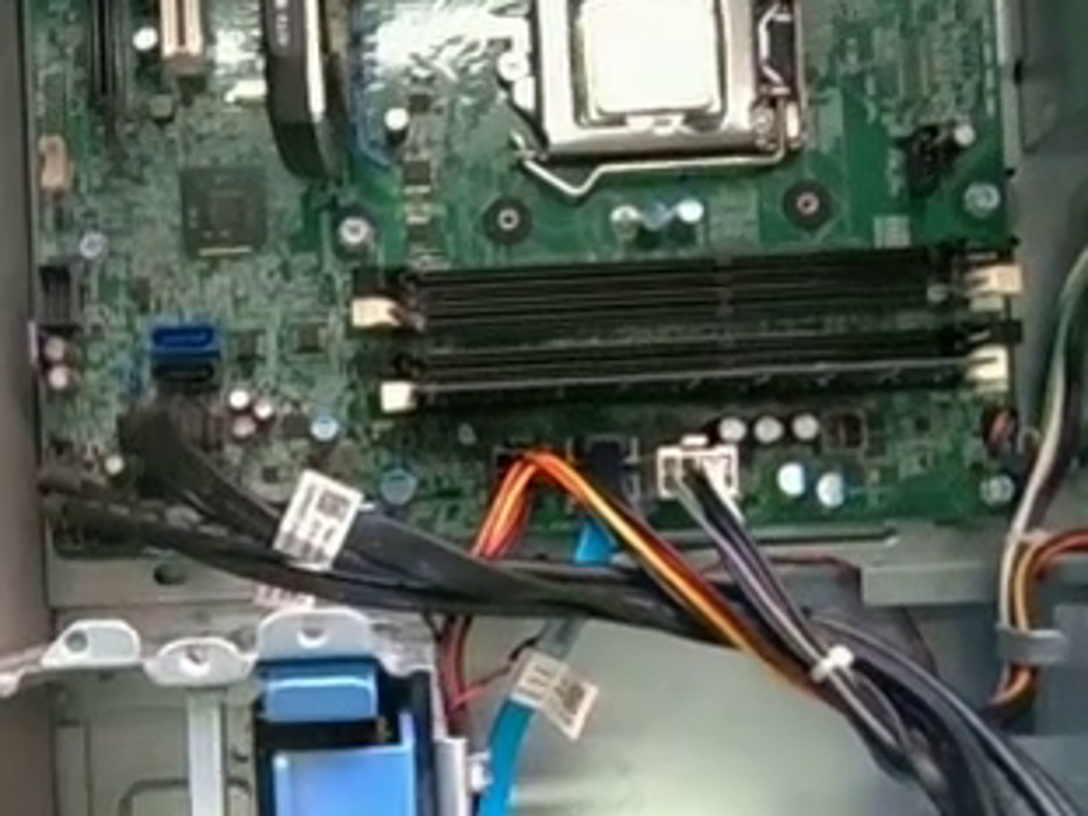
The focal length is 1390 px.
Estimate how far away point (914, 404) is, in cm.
34.5
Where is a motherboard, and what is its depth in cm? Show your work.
Position in the image: (512, 71)
Endpoints: (32, 122), (1002, 114)
Size in the image = sqrt((1002 - 32)^2 + (122 - 114)^2) = 970 px
Real size ≈ 24.4 cm
Distance from the camera = focal length * real size / size in the image = 1390 * 24.4 / 970 = 35.0 cm
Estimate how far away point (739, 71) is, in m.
0.343
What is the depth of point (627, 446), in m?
0.338
